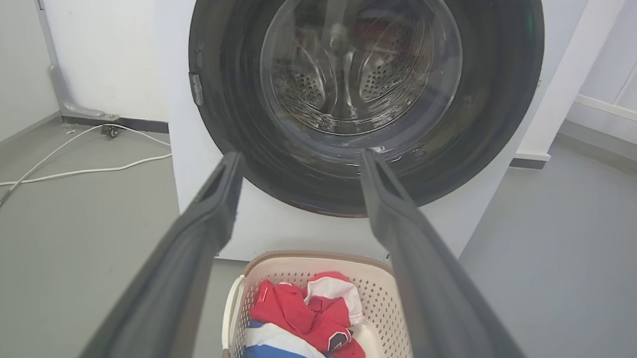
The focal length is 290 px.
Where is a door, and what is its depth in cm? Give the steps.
Pixel: (221, 81)
Endpoints: (189, 75), (537, 75)
Apparent size = 537 − 189 = 348 px
Actual size ≈ 48.8 cm
Depth = focal length × actual size / apparent size = 290 × 48.8 / 348 = 40.7 cm
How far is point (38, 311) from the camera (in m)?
0.535
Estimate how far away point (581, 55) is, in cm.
100.5
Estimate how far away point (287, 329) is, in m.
0.454
